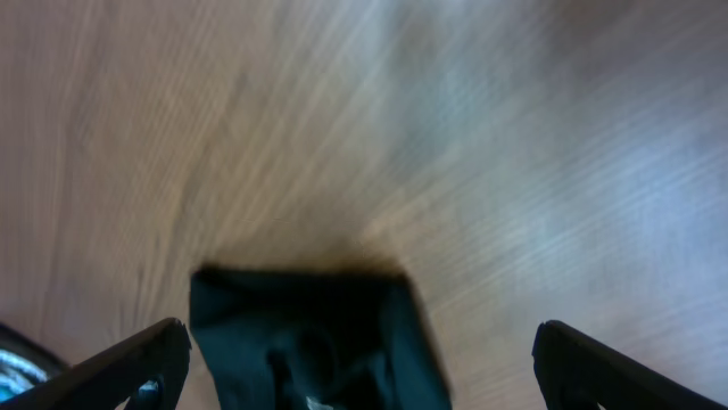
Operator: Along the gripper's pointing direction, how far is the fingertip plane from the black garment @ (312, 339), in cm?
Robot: 13.4 cm
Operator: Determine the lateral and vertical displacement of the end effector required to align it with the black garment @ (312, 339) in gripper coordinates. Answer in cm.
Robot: Left by 3.7 cm and down by 13.4 cm
